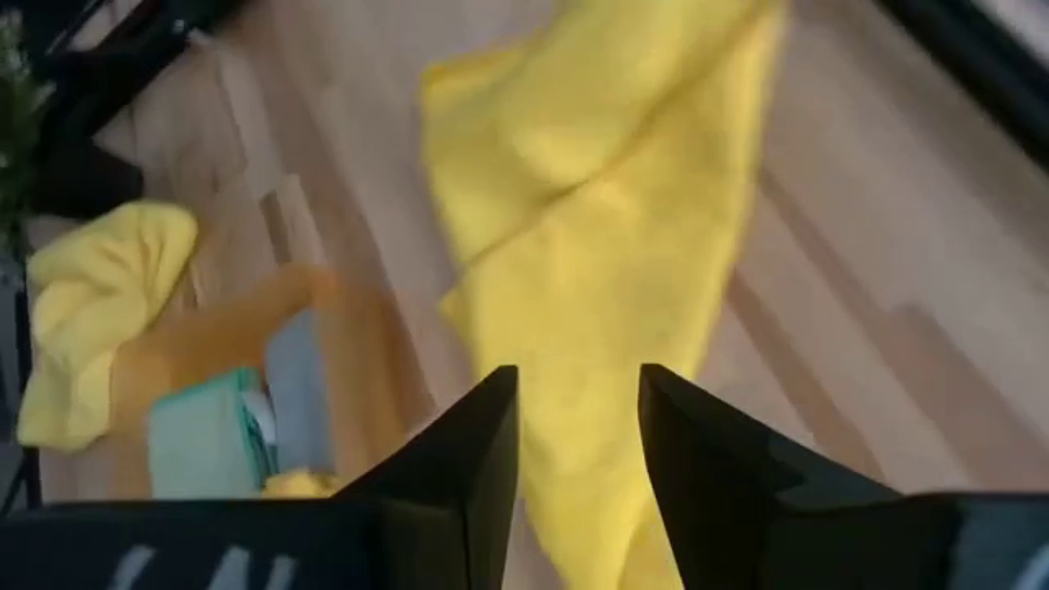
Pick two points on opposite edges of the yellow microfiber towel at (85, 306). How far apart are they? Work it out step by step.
Actual size ≈ 24.3 cm
Opposite edges: (21, 443), (135, 203)
Apparent size = sqrt((135 - 21)^2 + (443 - 203)^2) = 266 px
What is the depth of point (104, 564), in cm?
3.7
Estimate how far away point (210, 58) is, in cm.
50.6
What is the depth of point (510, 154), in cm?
30.2
